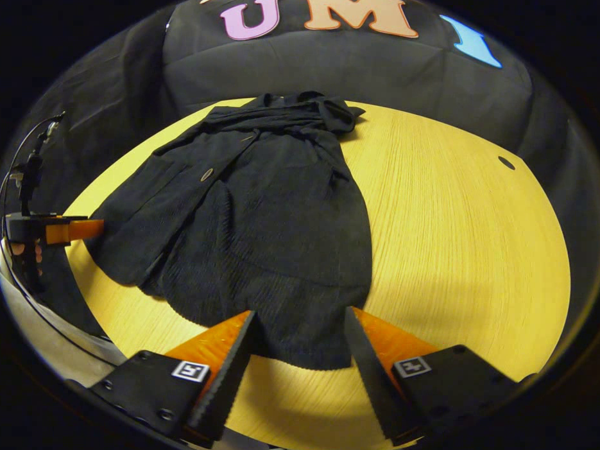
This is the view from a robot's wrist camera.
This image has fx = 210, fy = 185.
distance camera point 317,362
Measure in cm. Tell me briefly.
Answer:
The distance between the lens and point 317,362 is 11.5 cm.
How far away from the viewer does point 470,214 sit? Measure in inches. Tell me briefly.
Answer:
Point 470,214 is at a depth of 8.2 in.
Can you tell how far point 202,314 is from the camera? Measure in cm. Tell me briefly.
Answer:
The distance between the lens and point 202,314 is 14.2 cm.
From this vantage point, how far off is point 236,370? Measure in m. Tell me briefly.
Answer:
Looking through the camera, point 236,370 is about 0.071 m away.
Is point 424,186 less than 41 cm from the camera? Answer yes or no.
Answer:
yes
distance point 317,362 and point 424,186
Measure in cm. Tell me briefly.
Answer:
From point 317,362 to point 424,186 it is 25.8 cm.
